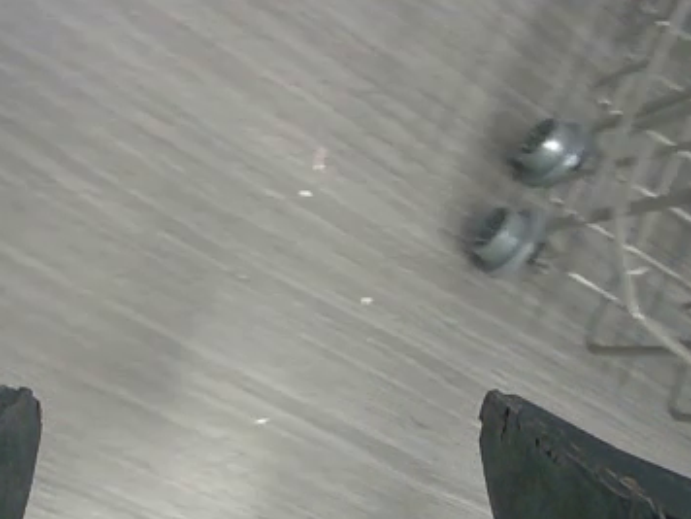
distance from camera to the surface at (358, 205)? 13.9 in
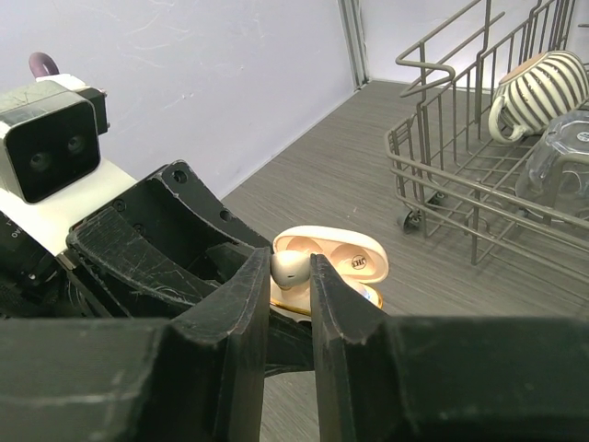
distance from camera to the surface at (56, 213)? 6.5 in
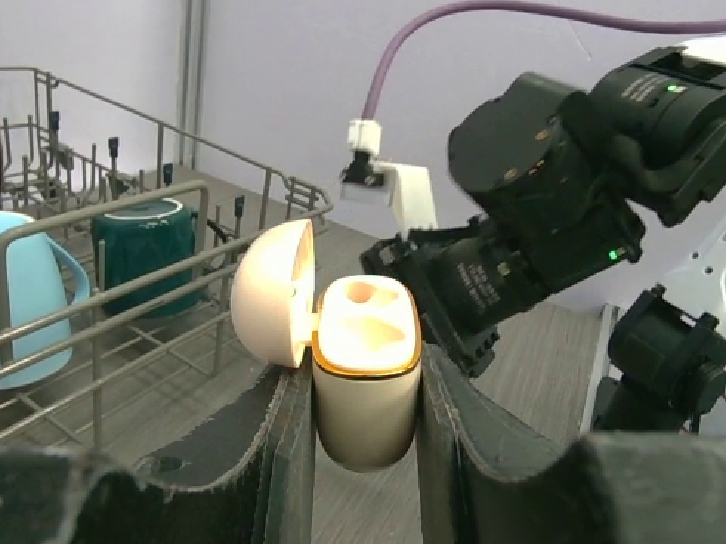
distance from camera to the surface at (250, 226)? 31.9 in
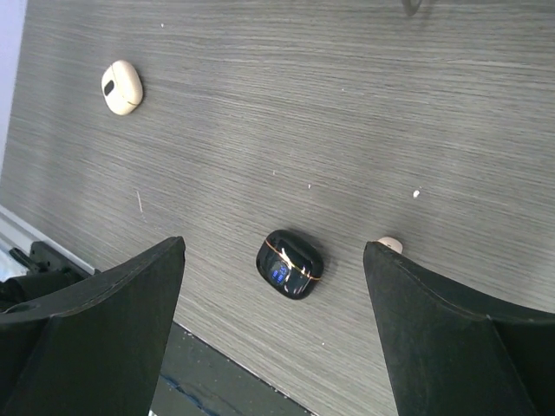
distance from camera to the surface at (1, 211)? 20.4 in
